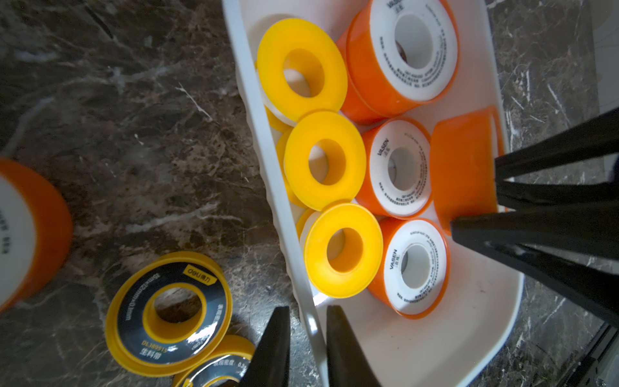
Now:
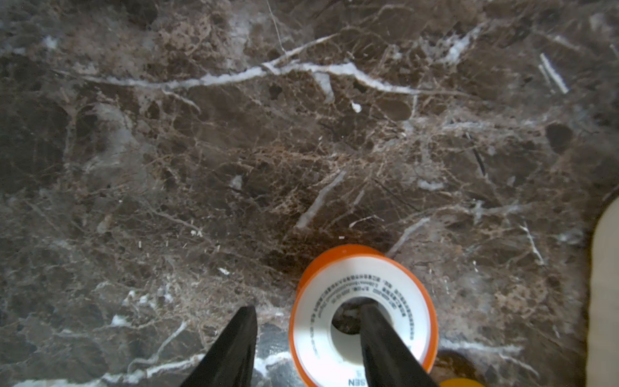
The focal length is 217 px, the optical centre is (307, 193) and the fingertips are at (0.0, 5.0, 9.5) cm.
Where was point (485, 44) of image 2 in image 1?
out of view
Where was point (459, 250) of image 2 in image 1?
[111, 126]
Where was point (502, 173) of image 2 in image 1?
[134, 33]
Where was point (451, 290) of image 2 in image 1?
[118, 172]
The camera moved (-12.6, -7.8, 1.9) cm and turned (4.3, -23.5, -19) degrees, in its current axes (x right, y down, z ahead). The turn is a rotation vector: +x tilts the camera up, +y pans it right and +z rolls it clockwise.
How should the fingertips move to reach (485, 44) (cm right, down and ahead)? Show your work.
In image 1: out of view, so can't triangulate
Depth by eye ≈ 12.9 cm
Right of the camera ≈ 10.6 cm
Down from the camera ≈ -8.3 cm
Offset = (right, down, depth) - fingertips = (10.6, -8.3, 12.9) - (0.0, 5.0, 9.5) = (10.6, -13.3, 3.4) cm
Would closing now pinch that exact spot? no
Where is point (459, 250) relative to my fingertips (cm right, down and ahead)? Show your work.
In image 1: (111, 126)
Lens distortion: small
Without the rotation = (111, 126) rotated by (-4.3, 23.5, 19) degrees = (256, 121)
Shift in x = 256 - 459 = -203 px
Pixels from centre = 256 - 307 = -51 px
Depth = (focal length · move right - pixels from centre · move ahead) / shift = (217 · (-12.6) - (-51) · 1.9) / (-203) = (-2734.2 - (-96.9)) / (-203) = -2637.3 / (-203) = 13.0 cm
Right of the camera ≈ 9.2 cm
Down from the camera ≈ 3.2 cm
Offset = (right, down, depth) - fingertips = (9.2, 3.2, 13.0) - (0.0, 5.0, 9.5) = (9.2, -1.8, 3.5) cm
Would closing now pinch that exact spot? no
